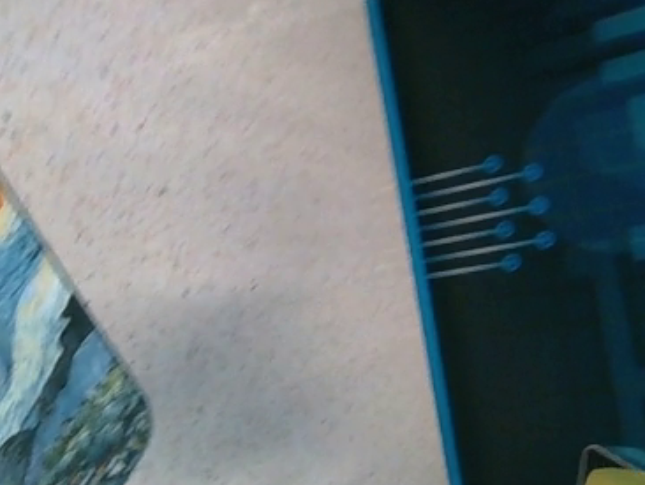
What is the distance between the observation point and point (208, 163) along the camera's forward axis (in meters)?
0.447

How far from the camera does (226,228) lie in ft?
1.483

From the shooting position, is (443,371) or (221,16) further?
(443,371)

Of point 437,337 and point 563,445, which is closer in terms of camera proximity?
point 563,445

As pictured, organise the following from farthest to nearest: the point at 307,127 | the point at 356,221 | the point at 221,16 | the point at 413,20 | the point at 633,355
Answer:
the point at 413,20, the point at 633,355, the point at 356,221, the point at 307,127, the point at 221,16

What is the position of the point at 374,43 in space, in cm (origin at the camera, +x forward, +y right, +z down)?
(79.0, 5.8, -22.7)

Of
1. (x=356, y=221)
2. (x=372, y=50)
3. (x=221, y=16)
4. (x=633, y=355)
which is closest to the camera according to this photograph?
(x=221, y=16)

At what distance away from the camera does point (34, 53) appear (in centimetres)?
33.0

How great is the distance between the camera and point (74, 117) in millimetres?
347

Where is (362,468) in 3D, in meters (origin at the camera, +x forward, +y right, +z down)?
(0.560, 0.032, 0.184)

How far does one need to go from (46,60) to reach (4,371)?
0.194m

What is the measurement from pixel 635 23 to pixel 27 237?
0.677 m

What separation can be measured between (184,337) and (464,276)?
0.464 meters

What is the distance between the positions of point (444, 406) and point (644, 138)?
0.348m

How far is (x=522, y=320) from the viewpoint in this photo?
2.499ft

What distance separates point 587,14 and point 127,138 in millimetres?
547

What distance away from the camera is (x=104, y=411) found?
0.764 ft

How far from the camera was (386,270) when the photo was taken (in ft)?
2.241

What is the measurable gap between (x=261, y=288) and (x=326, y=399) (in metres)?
0.114

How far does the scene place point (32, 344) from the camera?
211 mm

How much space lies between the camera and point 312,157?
0.584 metres

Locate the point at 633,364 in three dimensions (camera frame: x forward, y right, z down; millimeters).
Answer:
(713, 313, 123)

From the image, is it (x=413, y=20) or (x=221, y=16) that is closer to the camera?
(x=221, y=16)
